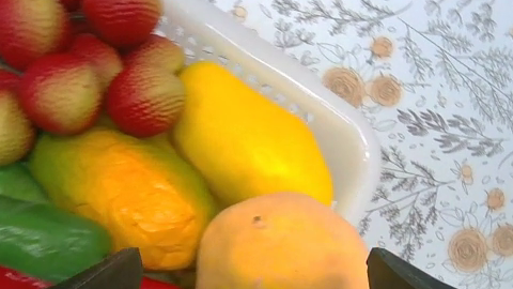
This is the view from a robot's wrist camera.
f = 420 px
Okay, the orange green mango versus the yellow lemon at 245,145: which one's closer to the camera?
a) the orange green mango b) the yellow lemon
a

